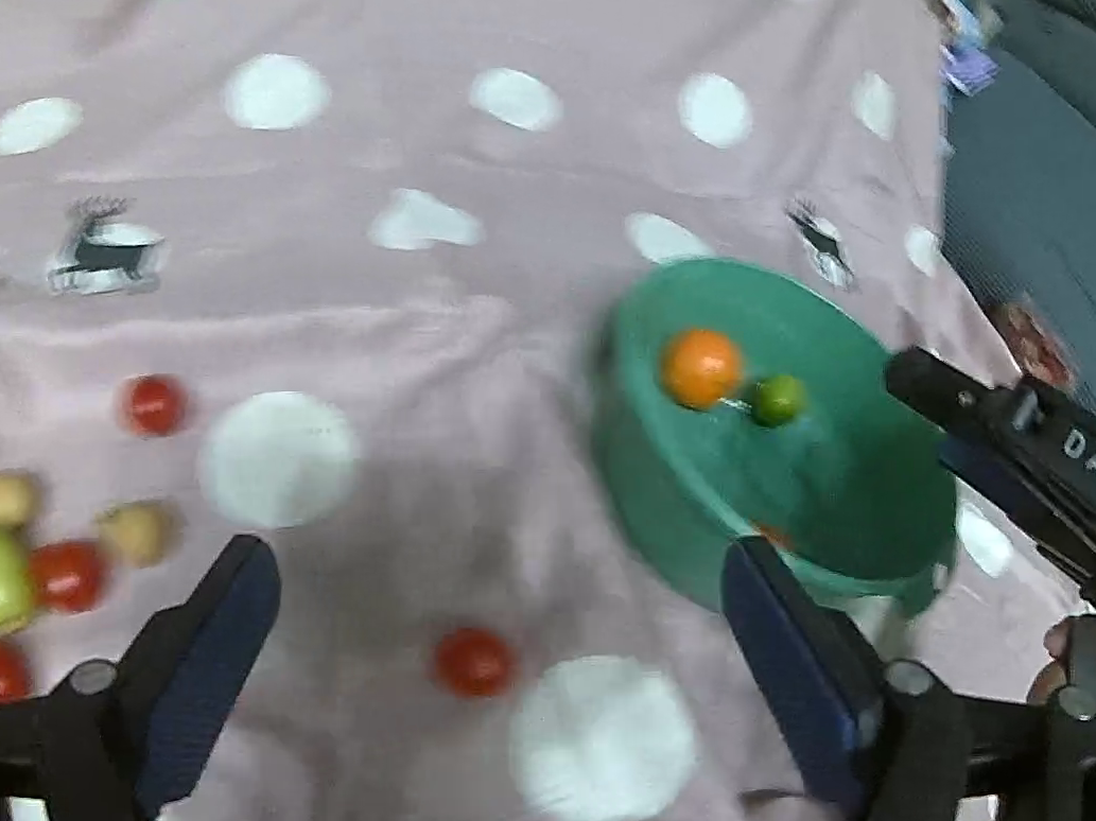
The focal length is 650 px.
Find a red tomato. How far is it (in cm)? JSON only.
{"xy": [67, 570], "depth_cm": 19.2}
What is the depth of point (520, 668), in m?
0.237
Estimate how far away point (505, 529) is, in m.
0.274
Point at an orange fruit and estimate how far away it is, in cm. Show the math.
Position in the image: (703, 364)
Endpoints: (702, 329), (702, 409)
Apparent span = 409 - 329 = 80 px
Actual span ≈ 4.5 cm
Distance = focal length × actual span / apparent span = 650 × 4.5 / 80 = 36.6 cm
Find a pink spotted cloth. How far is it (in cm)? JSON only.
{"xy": [337, 149], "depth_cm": 42.7}
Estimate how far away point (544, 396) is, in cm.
30.5
